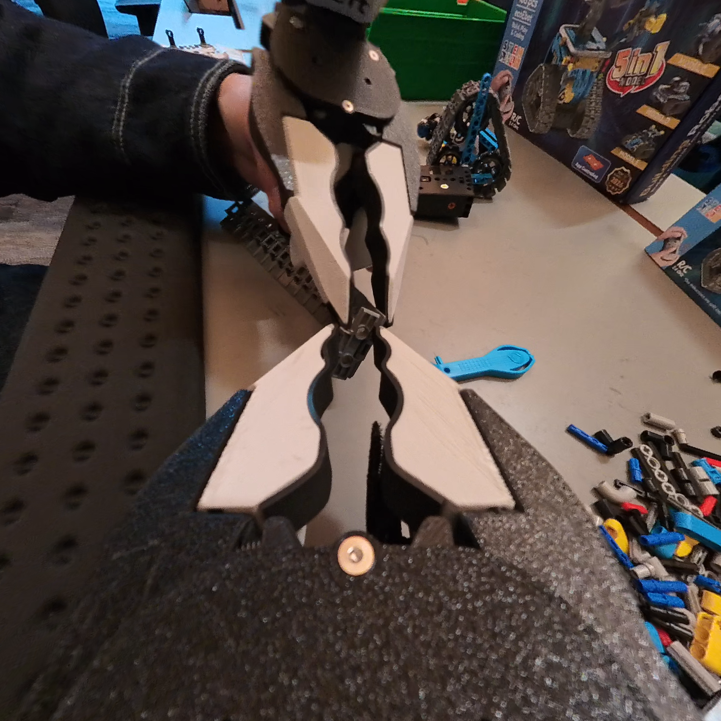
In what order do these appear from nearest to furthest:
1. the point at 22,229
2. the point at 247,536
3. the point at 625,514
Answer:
the point at 247,536 < the point at 625,514 < the point at 22,229

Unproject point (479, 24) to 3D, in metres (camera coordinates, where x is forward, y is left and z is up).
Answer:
(0.476, -0.184, 0.521)

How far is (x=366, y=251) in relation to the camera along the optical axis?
0.188 meters

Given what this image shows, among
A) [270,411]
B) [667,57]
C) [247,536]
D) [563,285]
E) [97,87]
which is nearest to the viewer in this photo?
[247,536]

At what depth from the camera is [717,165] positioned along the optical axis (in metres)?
1.327

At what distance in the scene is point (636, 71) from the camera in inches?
13.53

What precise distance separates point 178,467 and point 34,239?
5.813ft

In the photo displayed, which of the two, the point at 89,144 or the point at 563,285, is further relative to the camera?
the point at 563,285

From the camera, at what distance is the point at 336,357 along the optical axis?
5.15 inches

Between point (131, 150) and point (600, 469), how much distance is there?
398 millimetres

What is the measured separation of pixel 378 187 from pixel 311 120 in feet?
0.150

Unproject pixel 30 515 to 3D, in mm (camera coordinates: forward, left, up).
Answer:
(132, 144, -68)

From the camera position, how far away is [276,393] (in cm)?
9.3

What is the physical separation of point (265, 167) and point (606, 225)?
15.58 inches

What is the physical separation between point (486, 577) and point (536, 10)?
66.8 centimetres

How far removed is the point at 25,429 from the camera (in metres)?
0.152

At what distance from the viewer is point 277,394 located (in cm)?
9.3

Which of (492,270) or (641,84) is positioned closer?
(492,270)

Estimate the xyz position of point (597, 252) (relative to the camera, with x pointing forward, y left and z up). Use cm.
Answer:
(33.2, -25.6, 11.6)

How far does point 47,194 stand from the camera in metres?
0.270

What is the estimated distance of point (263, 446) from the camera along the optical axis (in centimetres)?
7.6

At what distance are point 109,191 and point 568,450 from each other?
0.419 m

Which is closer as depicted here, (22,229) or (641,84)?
(641,84)
